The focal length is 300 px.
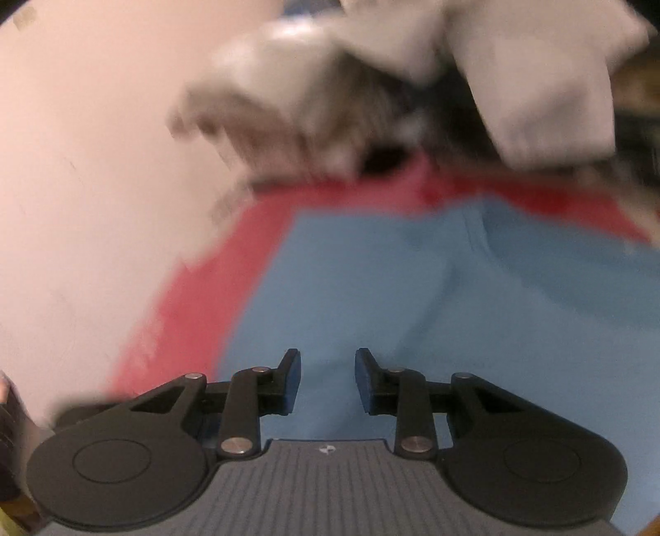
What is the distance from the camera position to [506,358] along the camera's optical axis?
0.391 ft

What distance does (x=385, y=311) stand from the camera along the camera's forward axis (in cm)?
16.4

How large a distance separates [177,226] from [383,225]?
3.320 feet

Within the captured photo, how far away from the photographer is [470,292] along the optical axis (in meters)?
0.145

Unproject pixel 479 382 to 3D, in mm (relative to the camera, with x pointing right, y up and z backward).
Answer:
(45, -29, -82)

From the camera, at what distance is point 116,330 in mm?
907

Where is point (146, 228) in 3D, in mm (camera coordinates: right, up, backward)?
(-633, 196, -921)

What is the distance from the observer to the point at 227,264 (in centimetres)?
26.9

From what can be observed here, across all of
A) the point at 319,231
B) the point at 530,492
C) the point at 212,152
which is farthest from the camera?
the point at 212,152

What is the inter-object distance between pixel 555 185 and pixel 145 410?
0.766ft

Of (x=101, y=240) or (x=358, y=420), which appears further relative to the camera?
(x=101, y=240)

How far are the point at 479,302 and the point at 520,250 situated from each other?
0.133ft

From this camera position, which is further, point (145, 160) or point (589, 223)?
point (145, 160)

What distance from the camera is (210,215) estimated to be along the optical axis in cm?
109.4

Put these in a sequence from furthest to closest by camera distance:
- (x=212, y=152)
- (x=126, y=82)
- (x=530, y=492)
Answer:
(x=212, y=152), (x=126, y=82), (x=530, y=492)

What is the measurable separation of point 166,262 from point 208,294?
898 mm

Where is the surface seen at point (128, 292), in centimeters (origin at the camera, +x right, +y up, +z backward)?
(-70.6, -2.6, -92.1)

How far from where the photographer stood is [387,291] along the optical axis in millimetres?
171

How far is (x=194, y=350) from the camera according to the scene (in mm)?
225

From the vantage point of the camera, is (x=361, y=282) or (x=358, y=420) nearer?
(x=358, y=420)

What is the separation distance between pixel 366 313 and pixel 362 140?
164 millimetres

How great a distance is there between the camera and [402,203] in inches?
8.12

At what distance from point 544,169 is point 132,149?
3.602 feet
